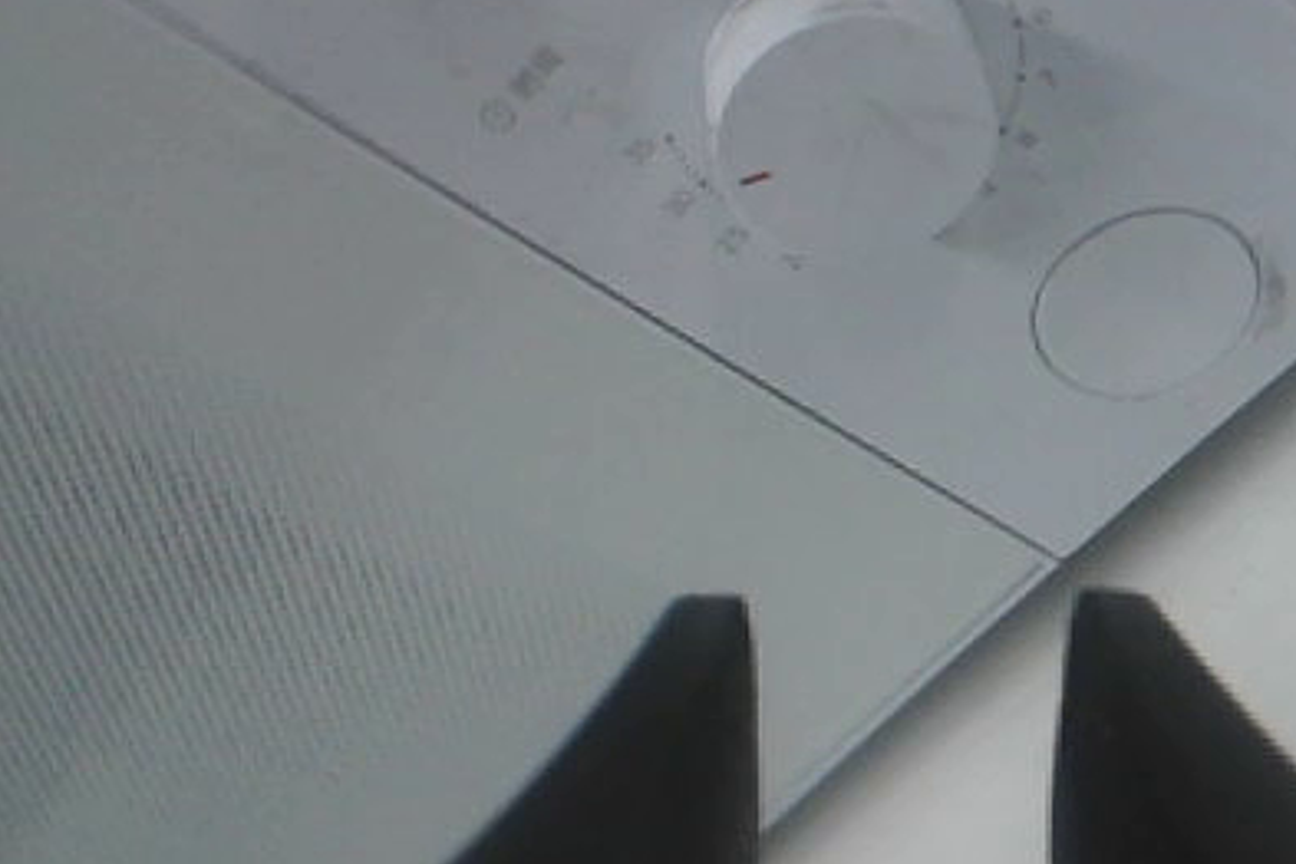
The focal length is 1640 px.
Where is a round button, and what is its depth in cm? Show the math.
Pixel: (1145, 298)
Edges: (1046, 363), (1244, 245)
Apparent size = √((1244 - 1046)² + (363 - 245)²) = 230 px
Real size ≈ 3.5 cm
Distance from the camera = focal length × real size / apparent size = 1640 × 3.5 / 230 = 25.0 cm
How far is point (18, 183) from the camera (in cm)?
21.0
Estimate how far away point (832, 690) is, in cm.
28.7
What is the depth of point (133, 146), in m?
0.209
